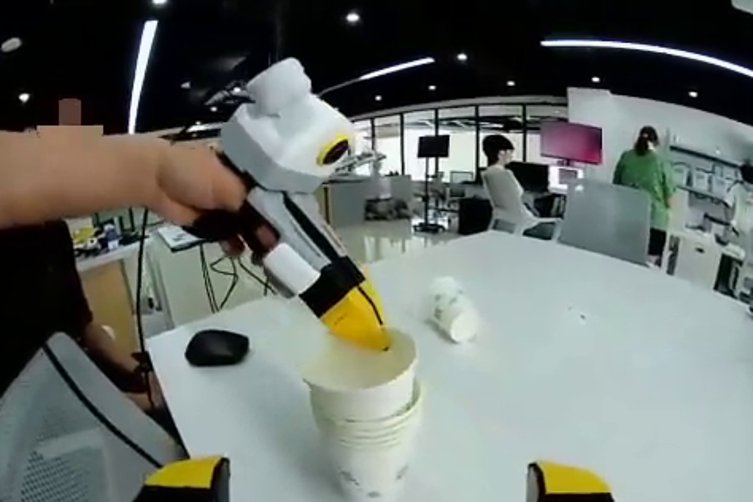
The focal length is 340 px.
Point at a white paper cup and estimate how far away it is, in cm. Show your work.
Position in the image: (358, 386)
Edge pixels: (310, 386), (413, 369)
Size in pixels = √((413 − 310)² + (386 − 369)²) = 104 px
Actual size ≈ 5.9 cm
Distance = focal length × actual size ÷ size in pixels = 340 × 5.9 ÷ 104 = 19.3 cm
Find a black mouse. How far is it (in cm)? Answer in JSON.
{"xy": [212, 347], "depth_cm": 42.6}
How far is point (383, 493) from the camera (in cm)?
22.6
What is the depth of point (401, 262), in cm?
83.2
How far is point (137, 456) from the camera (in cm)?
18.9
